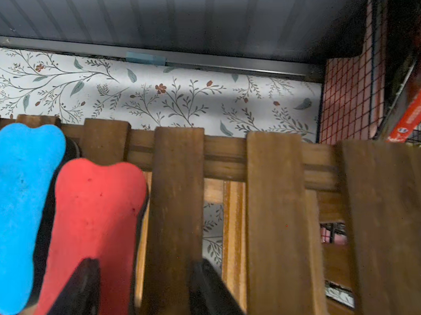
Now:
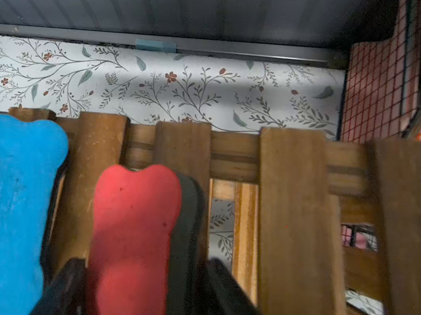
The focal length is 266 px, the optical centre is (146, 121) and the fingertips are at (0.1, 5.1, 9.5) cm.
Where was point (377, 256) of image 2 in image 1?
[348, 246]
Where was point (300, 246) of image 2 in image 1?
[281, 232]
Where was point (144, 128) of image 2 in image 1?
[143, 133]
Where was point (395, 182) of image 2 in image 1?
[358, 177]
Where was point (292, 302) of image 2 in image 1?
[275, 281]
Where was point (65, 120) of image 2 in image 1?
[71, 126]
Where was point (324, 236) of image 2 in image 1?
[302, 223]
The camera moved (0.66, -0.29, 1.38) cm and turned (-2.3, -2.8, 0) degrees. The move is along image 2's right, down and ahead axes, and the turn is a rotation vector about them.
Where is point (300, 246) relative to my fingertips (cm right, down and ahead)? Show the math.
In image 1: (281, 232)
Lens distortion: small
Corrected for the turn = (281, 232) rotated by (2.3, 2.8, 0) degrees = (295, 222)
Parallax in y = 222 − 246 = -24 px
Pixels from centre = 222 − 121 = 101 px
Depth = (focal length × move down − pixels from centre × move ahead) / parallax = (266 × (-0.29) − 101 × 1.38) / (-24) = (-77.14 − 139.38) / (-24) = -216.52 / (-24) = 9.0 cm
Right of the camera ≈ 5.2 cm
Down from the camera ≈ 4.0 cm
From the fingertips = (right, down, depth) − fingertips = (5.2, 4.0, 9.0) − (0.1, 5.1, 9.5) = (5.1, -1.1, -0.5) cm
Would closing now pinch that exact spot? no
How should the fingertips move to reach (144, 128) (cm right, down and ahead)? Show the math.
In image 1: (143, 133)
Lens distortion: small
Corrected for the turn = (143, 133) rotated by (2.3, 2.8, 0) degrees = (156, 122)
Parallax in x = 156 − 144 = 12 px
Pixels from centre = 156 − 146 = 10 px
Depth = (focal length × move right − pixels from centre × move ahead) / parallax = (266 × 0.66 − 10 × 1.38) / 12 = (175.56 − 13.8) / 12 = 161.76 / 12 = 13.5 cm
Right of the camera = (x − centre x) × depth / focal length = (144 − 146) × 13.5 / 266 = -0.1 cm
Down from the camera = (y − centre y) × depth / focal length = (128 − 121) × 13.5 / 266 = 0.4 cm
From the fingertips = (right, down, depth) − fingertips = (-0.1, 0.4, 13.5) − (0.1, 5.1, 9.5) = (-0.2, -4.7, 4.0) cm
Would closing now pinch that exact spot? no
